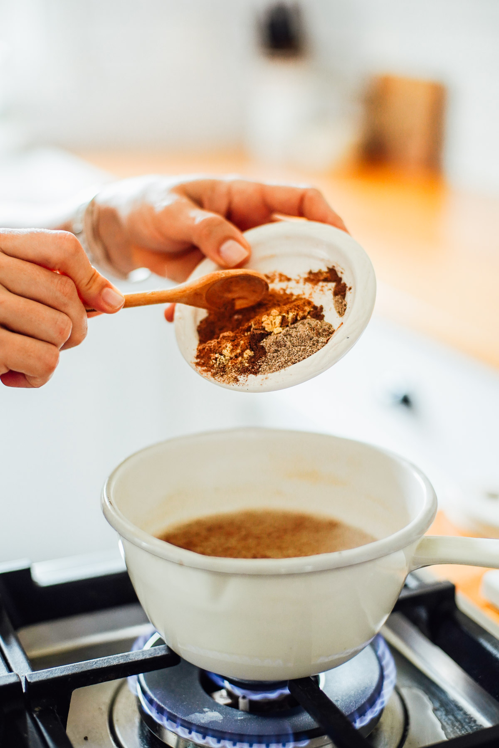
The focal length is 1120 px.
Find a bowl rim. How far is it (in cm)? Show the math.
Position in the image: (271, 564)
Opposite edges: (107, 521), (431, 521)
Apparent size = 431 - 107 = 324 px
Actual size ≈ 13.8 cm
Depth = focal length · actual size / apparent size = 1120 · 13.8 / 324 = 47.7 cm
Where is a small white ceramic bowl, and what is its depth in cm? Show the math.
Position in the image: (295, 264)
Opposite edges: (193, 367), (362, 249)
Apparent size = √((362 - 193)² + (367 - 249)²) = 206 px
Actual size ≈ 11.5 cm
Depth = focal length · actual size / apparent size = 1120 · 11.5 / 206 = 62.5 cm
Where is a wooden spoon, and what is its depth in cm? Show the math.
Position in the image: (206, 291)
Opposite edges: (87, 310), (268, 284)
Apparent size = √((268 - 87)² + (310 - 284)²) = 183 px
Actual size ≈ 10.2 cm
Depth = focal length · actual size / apparent size = 1120 · 10.2 / 183 = 62.4 cm
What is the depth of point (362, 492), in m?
0.58
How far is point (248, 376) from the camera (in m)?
0.59
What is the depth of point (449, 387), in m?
0.88
